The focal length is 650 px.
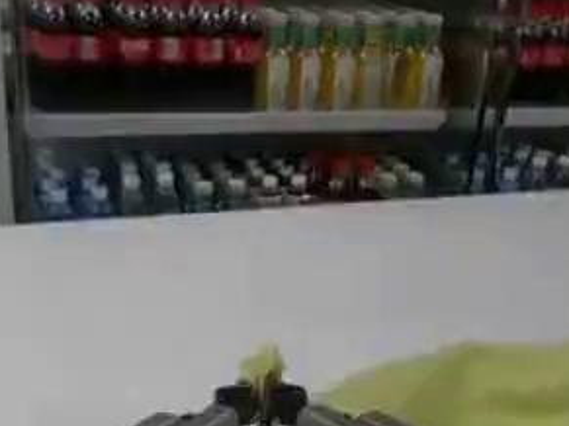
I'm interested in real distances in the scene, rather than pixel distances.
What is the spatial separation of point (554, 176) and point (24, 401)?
1.586 m

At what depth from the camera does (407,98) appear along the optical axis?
4.742 ft

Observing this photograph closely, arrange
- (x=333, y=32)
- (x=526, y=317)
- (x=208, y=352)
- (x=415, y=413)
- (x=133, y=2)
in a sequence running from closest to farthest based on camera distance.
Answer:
(x=415, y=413) < (x=208, y=352) < (x=526, y=317) < (x=133, y=2) < (x=333, y=32)

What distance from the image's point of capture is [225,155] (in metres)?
1.528

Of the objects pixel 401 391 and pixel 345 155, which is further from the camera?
pixel 345 155

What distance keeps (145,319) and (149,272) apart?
0.064 meters

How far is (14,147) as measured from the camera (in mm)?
1044

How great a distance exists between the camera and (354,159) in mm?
1449

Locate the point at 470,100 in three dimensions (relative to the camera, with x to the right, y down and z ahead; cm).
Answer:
(38.4, -23.4, 140.4)

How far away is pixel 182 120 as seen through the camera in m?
1.226

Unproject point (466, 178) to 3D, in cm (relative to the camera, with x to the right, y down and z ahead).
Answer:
(38.9, -7.2, 144.7)

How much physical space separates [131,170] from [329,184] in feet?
1.385

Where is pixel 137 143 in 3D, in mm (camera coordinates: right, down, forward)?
(-331, -154, 1427)

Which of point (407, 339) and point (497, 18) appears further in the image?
point (497, 18)

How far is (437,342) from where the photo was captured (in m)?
0.376

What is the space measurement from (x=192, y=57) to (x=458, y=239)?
0.822m

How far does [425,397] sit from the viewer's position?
312 millimetres

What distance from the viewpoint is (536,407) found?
1.042 ft

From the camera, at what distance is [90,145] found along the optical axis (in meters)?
1.398

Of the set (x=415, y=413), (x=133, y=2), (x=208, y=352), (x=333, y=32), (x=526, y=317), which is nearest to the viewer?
(x=415, y=413)

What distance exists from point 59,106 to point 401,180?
30.27 inches

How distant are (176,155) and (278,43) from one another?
0.357 metres

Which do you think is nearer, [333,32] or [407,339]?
[407,339]
